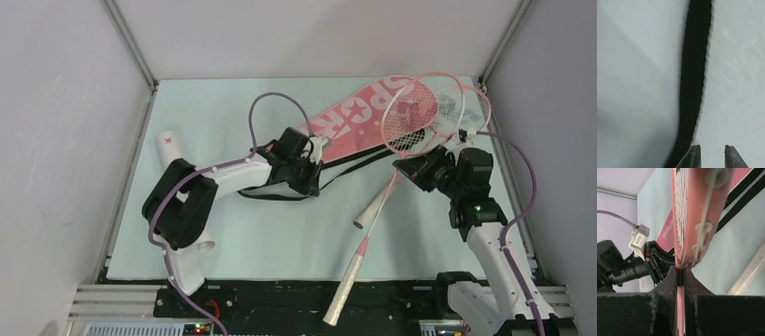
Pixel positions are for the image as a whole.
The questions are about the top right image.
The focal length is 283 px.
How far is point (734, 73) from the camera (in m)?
0.173
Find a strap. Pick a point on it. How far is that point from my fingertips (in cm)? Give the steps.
Where the fingertips would meet: pixel (712, 152), depth ~ 14.9 cm
Strap: pixel (692, 73), depth ~ 16.4 cm
Ahead = object depth - fingertip depth = 16.4 - 14.9 = 1.5 cm
Right of the fingertips ~ -1.2 cm
Down from the fingertips ~ -4.4 cm
Straight-line distance = sqrt(ahead**2 + right**2 + down**2) = sqrt(1.5**2 + (-1.2)**2 + (-4.4)**2) = 4.8 cm
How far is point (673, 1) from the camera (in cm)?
15.0
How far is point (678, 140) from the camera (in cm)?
17.3
